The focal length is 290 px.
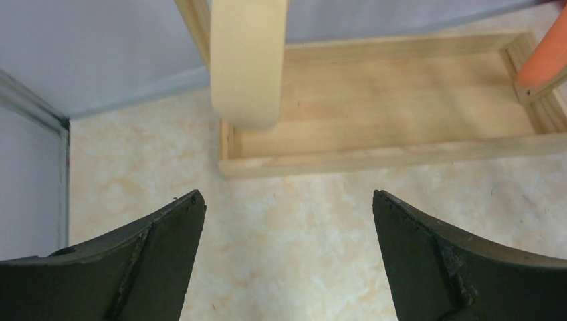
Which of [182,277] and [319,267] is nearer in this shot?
[182,277]

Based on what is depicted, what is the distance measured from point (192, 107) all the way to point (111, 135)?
15.6cm

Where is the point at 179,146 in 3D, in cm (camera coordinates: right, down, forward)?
(-19.5, -2.6, 51.6)

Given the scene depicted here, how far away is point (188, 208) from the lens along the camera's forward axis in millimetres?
124

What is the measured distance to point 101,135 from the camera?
1.742ft

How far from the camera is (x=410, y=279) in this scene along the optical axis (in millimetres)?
104

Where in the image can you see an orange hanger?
(544, 47)

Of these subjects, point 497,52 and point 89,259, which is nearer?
point 89,259

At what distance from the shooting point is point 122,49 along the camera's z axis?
482mm

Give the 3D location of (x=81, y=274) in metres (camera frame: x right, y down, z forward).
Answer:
(-0.044, 0.024, 0.060)

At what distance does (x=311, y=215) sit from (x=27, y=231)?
17.60 inches

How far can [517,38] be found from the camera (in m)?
0.534

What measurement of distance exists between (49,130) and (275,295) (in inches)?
20.55

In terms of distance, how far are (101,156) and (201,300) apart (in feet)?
1.024

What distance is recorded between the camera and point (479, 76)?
1.798 ft

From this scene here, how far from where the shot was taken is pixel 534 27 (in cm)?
59.9

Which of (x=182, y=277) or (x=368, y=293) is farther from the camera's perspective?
(x=368, y=293)

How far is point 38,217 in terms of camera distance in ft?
1.550

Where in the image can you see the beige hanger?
[246, 60]
